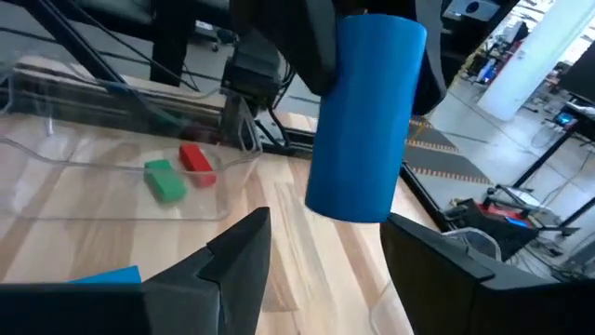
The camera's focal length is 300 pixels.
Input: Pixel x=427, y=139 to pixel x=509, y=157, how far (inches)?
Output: 56.2
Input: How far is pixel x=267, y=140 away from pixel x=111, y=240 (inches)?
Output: 11.7
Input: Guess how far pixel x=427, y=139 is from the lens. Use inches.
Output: 147.1
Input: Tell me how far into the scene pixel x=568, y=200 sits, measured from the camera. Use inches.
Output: 115.9
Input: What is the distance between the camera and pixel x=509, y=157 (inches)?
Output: 164.5
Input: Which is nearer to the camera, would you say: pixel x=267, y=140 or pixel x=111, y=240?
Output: pixel x=111, y=240
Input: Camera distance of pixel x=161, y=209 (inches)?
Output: 13.5
